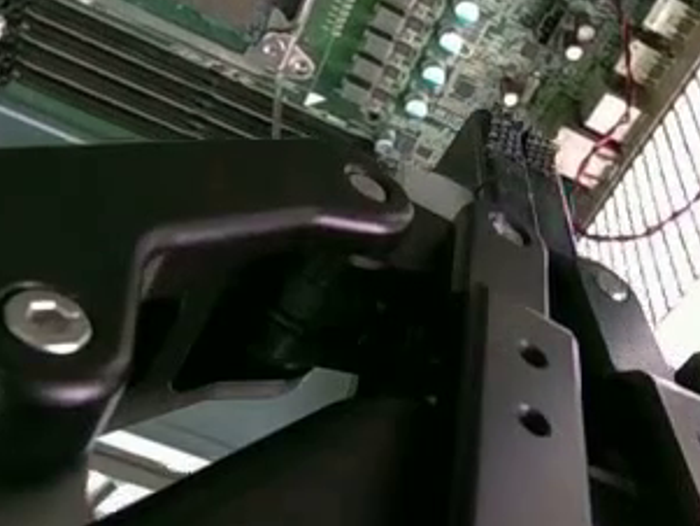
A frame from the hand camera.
The distance between the camera and pixel column 570, row 375 comes out to 9.9 cm.
The 3D distance between pixel column 424, row 38 and pixel column 645, row 61 comes to 7.9 cm.
Pixel column 350, row 452 is at a depth of 8.6 cm.
Pixel column 396, row 103 appears at a camera distance of 35.9 cm.
